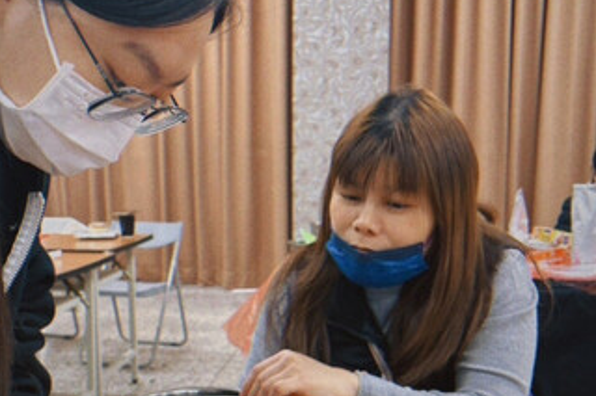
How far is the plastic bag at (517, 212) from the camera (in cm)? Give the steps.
Edges: (520, 188), (520, 242)
Physical span ≈ 22.7 cm
Span in pixels = 242 − 188 = 54 px
Focal length ≈ 780 px
Distance from the camera = focal length × physical span / span in pixels = 780 × 22.7 / 54 = 327.9 cm
